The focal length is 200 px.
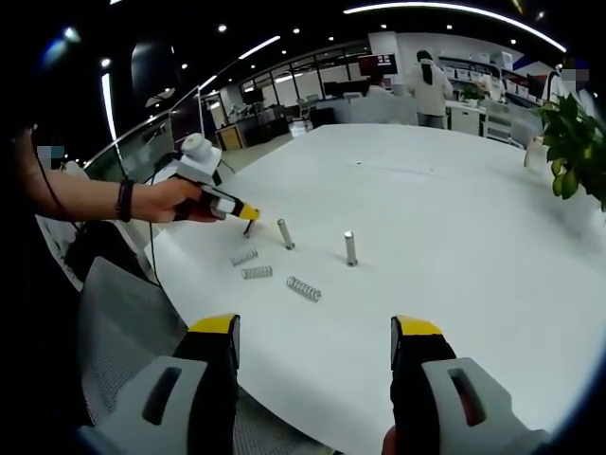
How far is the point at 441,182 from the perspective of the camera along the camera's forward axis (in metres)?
0.405

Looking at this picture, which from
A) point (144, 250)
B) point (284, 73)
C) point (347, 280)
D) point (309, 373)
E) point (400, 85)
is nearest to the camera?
point (309, 373)

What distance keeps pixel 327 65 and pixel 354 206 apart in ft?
19.540

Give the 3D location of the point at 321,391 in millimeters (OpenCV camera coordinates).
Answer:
(11, 169, 162)

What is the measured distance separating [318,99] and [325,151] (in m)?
5.250

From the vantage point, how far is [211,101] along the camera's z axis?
14.940 feet

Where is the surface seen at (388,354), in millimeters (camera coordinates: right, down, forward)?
(84, 134, 177)

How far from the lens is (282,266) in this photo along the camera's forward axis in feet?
1.042

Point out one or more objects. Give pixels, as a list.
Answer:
- ceiling light strip (417, 4)

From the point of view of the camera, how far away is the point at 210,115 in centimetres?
467.6

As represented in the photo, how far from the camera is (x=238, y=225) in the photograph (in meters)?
0.446

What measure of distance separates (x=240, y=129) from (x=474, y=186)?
5.243 metres

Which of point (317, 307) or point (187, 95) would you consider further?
point (187, 95)

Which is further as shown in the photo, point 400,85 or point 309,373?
point 400,85

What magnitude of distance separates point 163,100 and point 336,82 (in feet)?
16.603

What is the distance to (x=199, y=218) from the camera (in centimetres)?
32.1

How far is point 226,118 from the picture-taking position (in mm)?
4904

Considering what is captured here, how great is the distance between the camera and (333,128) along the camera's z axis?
1.042m
